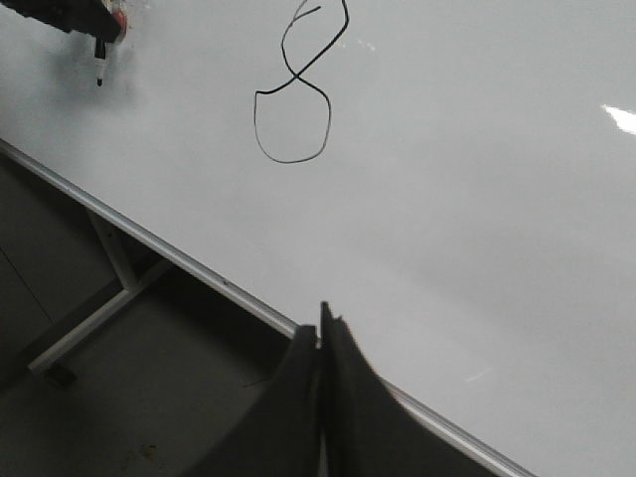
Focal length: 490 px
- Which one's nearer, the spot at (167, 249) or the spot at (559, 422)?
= spot at (559, 422)
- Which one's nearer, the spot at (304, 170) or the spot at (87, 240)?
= spot at (304, 170)
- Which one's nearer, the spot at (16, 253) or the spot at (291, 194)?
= spot at (291, 194)
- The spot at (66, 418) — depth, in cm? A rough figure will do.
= 115
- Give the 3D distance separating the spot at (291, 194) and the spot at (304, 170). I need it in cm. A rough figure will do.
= 3
